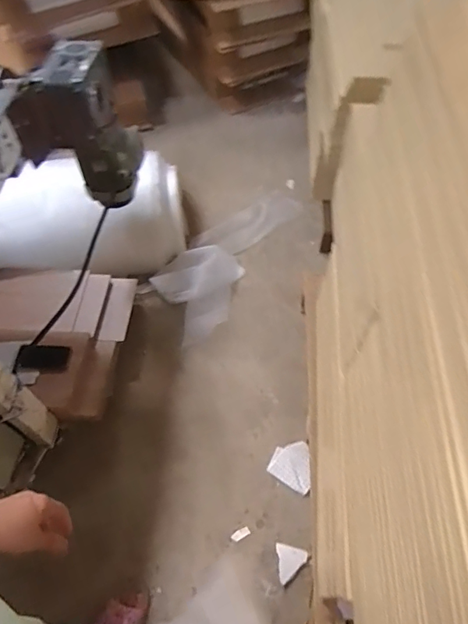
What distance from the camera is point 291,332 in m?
1.543

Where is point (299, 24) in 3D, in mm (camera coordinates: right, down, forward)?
(307, -1348, 2085)

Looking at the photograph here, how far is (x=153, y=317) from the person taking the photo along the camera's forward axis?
159.4cm

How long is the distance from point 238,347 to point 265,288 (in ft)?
0.871

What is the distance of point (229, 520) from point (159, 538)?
196mm

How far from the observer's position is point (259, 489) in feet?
4.194

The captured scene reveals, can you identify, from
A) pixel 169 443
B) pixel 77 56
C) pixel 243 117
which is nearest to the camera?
pixel 77 56

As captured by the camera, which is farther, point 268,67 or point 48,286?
point 268,67

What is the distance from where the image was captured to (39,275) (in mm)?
1569

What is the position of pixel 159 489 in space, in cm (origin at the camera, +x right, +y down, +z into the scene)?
(-21.9, 52.4, 131.0)

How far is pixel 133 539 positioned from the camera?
1.222 m

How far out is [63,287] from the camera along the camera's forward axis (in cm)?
151.5

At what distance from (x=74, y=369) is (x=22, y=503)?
81.8 cm

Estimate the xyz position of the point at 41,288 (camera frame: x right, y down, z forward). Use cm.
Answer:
(-65.9, -8.0, 151.7)

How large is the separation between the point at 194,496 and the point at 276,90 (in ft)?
6.582

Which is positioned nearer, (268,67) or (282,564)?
(282,564)

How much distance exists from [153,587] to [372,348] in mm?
866

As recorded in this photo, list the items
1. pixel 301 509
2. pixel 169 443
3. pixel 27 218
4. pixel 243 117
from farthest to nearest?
1. pixel 243 117
2. pixel 27 218
3. pixel 169 443
4. pixel 301 509

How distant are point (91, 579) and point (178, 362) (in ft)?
2.165

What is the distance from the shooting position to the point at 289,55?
221.8 cm

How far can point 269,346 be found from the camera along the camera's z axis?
1526mm

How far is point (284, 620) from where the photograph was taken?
109.2cm
